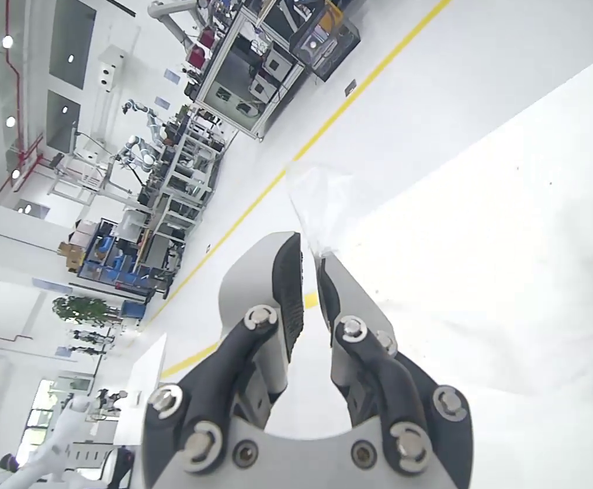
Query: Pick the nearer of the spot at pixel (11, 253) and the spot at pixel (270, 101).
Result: the spot at pixel (270, 101)
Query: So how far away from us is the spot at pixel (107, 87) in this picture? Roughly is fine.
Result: 5.6 metres
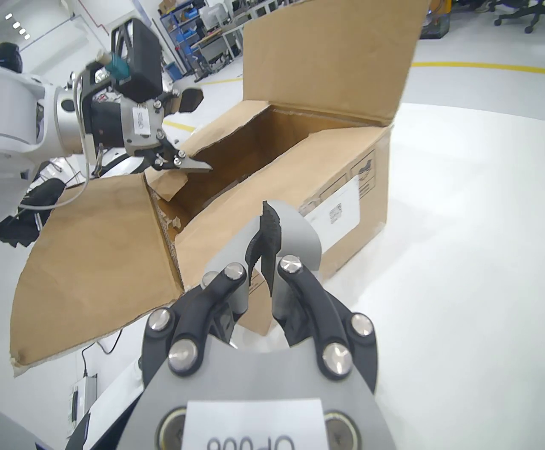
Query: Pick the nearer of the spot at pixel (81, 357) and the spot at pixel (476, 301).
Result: the spot at pixel (476, 301)
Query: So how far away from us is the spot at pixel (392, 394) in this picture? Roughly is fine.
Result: 0.2 metres
